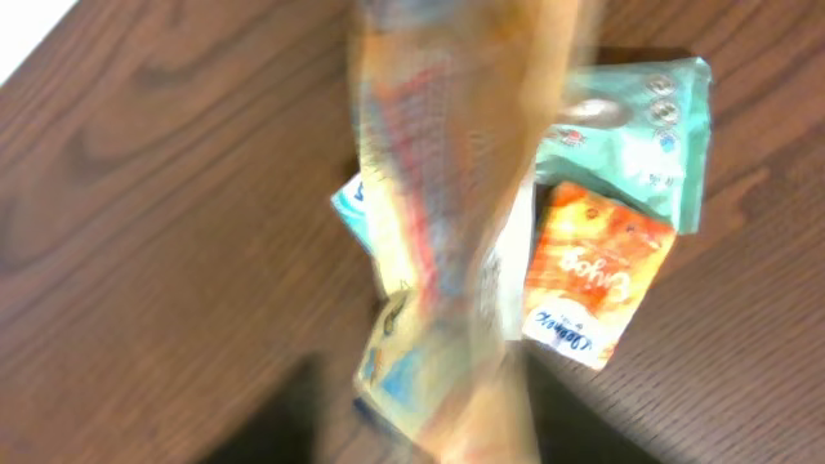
how much further forward from the fingertips to the packet near 602,246
Reply in plain English.

Estimated 95 millimeters.

Relative to the TCP, is the packet near 602,246 off to the right? (Y/N)

Y

